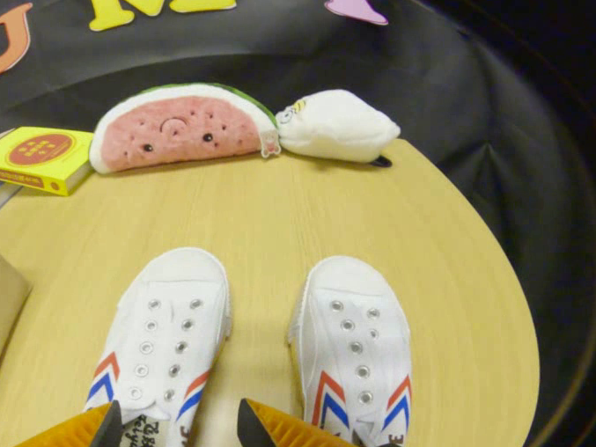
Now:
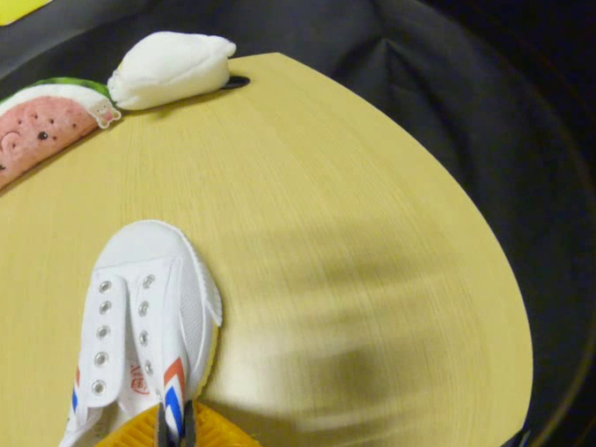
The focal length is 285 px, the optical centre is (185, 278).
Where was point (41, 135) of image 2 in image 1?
[207, 136]
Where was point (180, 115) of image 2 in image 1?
[337, 175]
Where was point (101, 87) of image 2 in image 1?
[271, 117]
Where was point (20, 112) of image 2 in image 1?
[196, 104]
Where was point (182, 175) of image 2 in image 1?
[352, 231]
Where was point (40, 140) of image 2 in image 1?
[203, 140]
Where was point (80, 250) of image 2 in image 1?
[252, 264]
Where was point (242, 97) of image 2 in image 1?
[390, 179]
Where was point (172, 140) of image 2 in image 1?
[336, 195]
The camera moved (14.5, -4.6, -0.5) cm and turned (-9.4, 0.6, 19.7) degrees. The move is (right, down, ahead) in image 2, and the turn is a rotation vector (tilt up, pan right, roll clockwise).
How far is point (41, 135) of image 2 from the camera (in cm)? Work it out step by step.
Match in image 1: (207, 136)
Lens distortion: too large to triangulate
Depth ≈ 31.7 cm
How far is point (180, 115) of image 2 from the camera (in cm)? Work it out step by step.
Match in image 1: (337, 175)
Lens distortion: too large to triangulate
Depth ≈ 31.0 cm
